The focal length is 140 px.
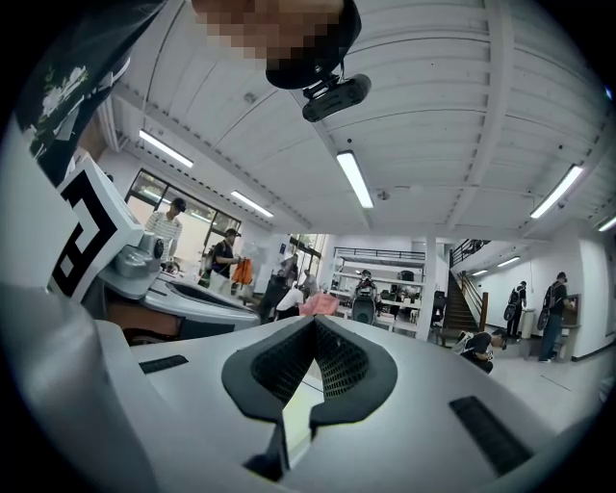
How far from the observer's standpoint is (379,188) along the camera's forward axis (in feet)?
7.411

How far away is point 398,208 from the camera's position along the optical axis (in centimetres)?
265.8

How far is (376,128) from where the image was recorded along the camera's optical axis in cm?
128.6

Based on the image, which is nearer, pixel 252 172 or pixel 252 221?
pixel 252 172

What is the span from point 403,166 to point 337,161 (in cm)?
93.2

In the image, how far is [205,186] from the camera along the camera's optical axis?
10.882 ft

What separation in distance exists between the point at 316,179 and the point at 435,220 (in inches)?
104.88

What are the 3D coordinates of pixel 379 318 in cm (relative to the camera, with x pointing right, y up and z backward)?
(103.2, -114.0, -209.3)

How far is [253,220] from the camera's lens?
4762 mm

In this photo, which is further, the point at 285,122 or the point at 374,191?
the point at 374,191

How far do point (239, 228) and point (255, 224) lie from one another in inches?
23.94

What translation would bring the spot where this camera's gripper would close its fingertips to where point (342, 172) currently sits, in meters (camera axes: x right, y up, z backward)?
(0.379, 1.072, -1.757)

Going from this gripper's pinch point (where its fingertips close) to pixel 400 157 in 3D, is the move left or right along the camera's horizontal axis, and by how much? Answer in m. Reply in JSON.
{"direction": "right", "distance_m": 1.115}

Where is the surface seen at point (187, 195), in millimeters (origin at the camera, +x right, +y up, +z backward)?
(-3567, 1426, -3184)

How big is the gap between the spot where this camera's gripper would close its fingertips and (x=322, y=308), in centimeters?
302.7

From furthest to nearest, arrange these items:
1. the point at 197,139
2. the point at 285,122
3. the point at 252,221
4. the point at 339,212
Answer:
1. the point at 252,221
2. the point at 339,212
3. the point at 197,139
4. the point at 285,122

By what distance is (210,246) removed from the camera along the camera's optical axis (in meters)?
3.885

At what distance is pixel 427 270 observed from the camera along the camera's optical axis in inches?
100.54

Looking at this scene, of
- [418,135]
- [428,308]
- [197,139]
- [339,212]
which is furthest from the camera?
[339,212]

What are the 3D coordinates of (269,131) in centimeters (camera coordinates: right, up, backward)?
(-61.0, 153.1, -159.0)

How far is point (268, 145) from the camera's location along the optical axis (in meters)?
1.848

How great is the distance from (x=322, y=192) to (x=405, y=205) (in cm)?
163.6

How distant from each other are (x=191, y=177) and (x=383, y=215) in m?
4.961

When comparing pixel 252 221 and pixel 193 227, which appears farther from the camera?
pixel 252 221

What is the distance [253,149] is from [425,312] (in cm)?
421.6

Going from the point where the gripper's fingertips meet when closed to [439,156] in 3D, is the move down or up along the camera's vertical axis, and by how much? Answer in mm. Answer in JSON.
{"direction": "up", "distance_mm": 1181}

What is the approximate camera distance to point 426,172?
5.353ft
